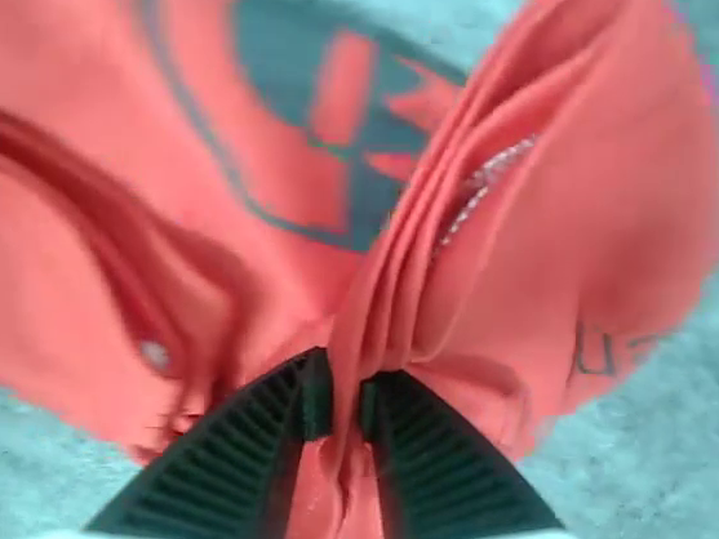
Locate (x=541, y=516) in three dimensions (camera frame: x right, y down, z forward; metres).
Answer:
(0.025, 0.035, 0.081)

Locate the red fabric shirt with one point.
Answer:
(498,219)

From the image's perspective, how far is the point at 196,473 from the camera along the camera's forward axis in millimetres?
89

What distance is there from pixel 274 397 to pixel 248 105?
64 mm

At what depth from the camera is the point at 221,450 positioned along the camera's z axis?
0.094m

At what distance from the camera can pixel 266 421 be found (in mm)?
103

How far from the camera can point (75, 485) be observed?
201 millimetres

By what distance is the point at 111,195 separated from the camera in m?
0.143

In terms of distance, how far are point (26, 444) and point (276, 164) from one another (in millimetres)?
136

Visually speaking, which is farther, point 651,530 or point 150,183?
point 651,530

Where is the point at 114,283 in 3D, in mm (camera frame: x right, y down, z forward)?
(-59, 3, 144)

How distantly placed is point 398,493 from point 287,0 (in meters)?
0.106

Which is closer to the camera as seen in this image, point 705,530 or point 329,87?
point 329,87

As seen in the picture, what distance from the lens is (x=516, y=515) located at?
0.081 metres

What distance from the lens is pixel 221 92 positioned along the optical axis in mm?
128

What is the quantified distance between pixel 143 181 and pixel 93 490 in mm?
120

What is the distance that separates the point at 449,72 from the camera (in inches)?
5.36
